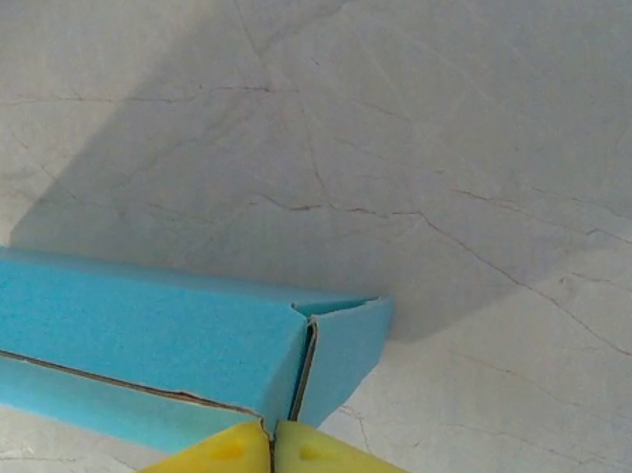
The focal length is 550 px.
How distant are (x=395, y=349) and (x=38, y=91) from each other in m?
0.212

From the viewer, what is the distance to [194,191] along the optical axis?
0.244m

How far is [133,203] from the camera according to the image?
0.252 metres

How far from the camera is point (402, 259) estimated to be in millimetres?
223

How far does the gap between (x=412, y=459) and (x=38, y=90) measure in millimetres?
245

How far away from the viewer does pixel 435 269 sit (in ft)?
0.721

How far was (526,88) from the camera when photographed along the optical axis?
213mm

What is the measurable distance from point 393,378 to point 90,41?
209 mm

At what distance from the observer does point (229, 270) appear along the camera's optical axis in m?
0.241

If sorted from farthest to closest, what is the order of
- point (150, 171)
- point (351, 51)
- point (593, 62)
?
point (150, 171) > point (351, 51) > point (593, 62)

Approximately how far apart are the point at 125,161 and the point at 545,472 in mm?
218

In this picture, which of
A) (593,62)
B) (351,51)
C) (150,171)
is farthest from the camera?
(150,171)

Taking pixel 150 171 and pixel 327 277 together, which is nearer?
pixel 327 277

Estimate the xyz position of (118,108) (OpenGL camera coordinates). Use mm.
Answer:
(-94, 61, -254)

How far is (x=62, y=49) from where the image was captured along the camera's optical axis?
26.2 cm

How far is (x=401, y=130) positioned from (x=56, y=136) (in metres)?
0.167

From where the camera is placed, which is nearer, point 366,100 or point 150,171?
point 366,100

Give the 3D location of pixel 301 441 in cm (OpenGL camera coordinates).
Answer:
(-0.2, -3.1, -8.2)

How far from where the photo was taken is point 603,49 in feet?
0.678

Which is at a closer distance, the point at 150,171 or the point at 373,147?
the point at 373,147

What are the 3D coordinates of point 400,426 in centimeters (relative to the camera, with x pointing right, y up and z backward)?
(3.3, -7.6, -22.2)

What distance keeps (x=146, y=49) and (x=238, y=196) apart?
0.275ft

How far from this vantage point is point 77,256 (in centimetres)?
25.5
